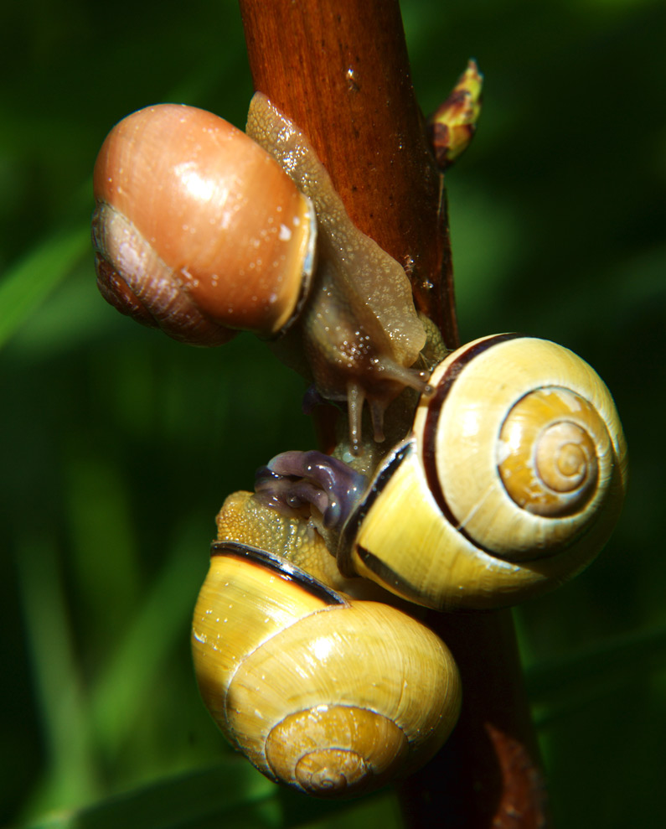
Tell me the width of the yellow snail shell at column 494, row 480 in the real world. 2.2 cm
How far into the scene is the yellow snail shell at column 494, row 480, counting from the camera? 7.8 cm
